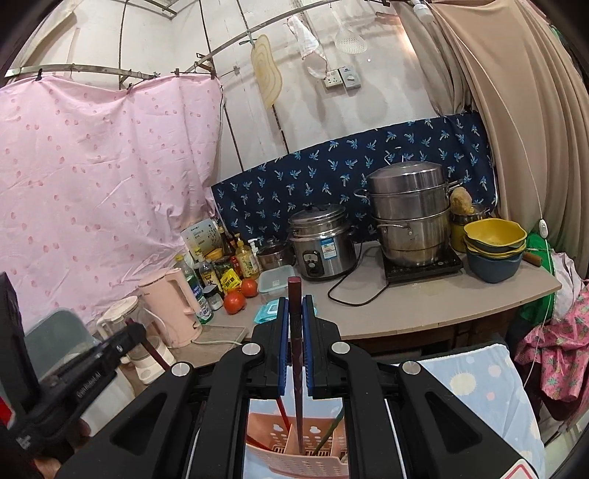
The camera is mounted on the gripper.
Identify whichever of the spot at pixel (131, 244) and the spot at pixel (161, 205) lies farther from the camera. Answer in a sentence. The spot at pixel (161, 205) is further away.
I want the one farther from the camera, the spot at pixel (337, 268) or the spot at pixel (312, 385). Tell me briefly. The spot at pixel (337, 268).
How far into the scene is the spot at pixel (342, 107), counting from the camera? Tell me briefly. About 96.6cm from the camera.
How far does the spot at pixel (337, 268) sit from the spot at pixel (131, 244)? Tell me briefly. Looks like 79.8cm.
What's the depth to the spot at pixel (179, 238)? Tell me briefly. Approximately 102.6cm.
